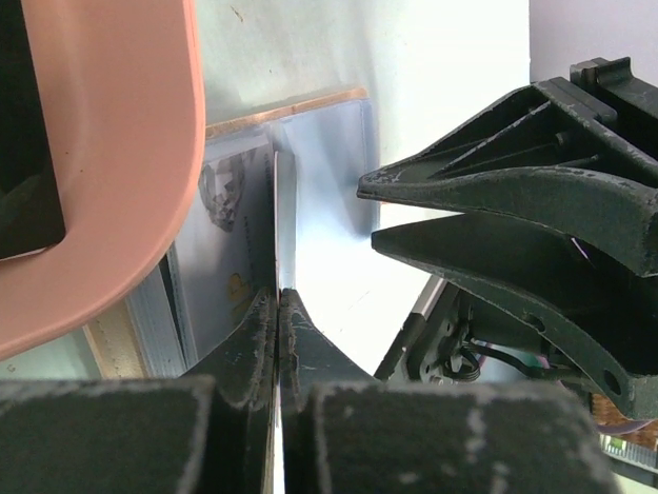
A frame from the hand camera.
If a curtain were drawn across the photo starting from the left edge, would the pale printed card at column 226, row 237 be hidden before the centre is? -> yes
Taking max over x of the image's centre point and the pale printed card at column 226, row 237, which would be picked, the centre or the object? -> the centre
